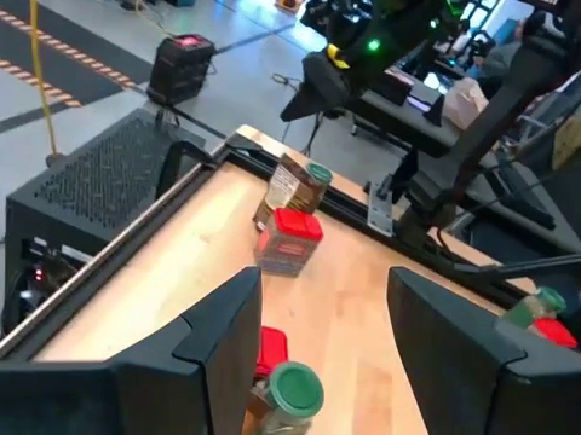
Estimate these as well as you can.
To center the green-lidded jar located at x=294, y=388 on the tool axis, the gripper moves 0.6 cm to the left and 15.9 cm down.
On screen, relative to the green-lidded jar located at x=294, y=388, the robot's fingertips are higher.
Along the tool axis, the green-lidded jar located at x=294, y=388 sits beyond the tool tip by 13.3 cm.
